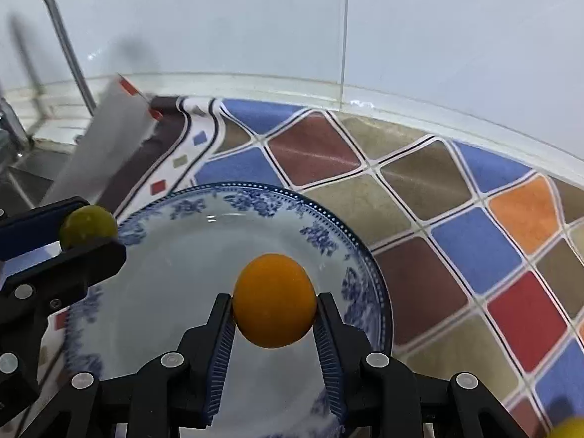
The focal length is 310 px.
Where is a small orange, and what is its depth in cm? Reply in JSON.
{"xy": [273, 304], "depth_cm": 10.4}
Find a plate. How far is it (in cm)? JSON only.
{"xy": [190, 244], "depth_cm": 22.4}
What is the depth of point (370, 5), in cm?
18.9
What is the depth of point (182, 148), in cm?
30.5
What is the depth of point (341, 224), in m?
0.216
